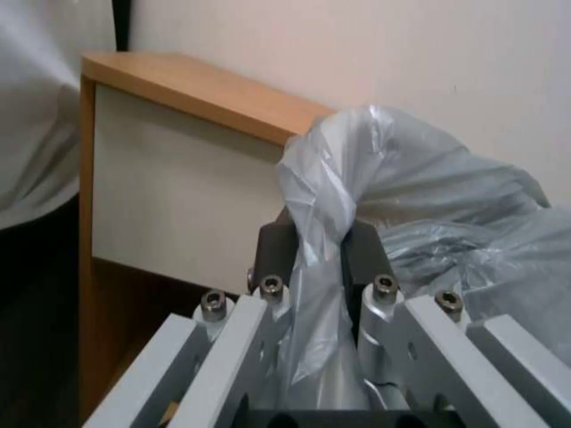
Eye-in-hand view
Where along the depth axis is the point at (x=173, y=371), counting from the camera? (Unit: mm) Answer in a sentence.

The distance between the lens and the point at (x=173, y=371) is 75 mm.

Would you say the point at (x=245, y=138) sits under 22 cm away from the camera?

no

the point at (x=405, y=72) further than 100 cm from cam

no

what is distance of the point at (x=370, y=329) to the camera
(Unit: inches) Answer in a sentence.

The z-distance from the camera to the point at (x=370, y=329) is 3.8 in.

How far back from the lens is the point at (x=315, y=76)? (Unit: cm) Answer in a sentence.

The point at (x=315, y=76) sits 60.1 cm from the camera.

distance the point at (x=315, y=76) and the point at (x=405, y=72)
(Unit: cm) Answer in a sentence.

A straight line from the point at (x=315, y=76) to the point at (x=405, y=72) would be 18.9 cm long.

